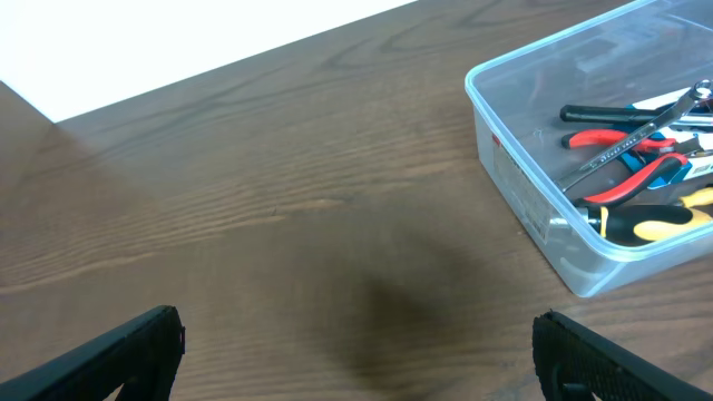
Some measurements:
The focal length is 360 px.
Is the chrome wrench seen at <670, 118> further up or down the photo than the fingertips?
up

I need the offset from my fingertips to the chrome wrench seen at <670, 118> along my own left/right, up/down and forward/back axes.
25.4 centimetres to the right, 0.4 centimetres up, 22.2 centimetres forward

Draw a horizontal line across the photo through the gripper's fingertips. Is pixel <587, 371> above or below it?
below

